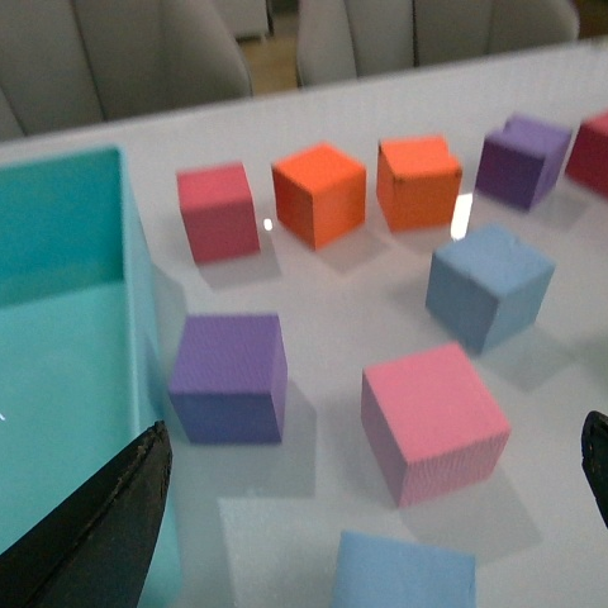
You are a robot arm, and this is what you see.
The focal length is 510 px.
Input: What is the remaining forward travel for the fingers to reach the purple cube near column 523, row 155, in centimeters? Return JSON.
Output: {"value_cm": 38.2}
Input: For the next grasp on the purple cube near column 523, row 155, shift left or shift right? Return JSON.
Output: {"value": "right"}
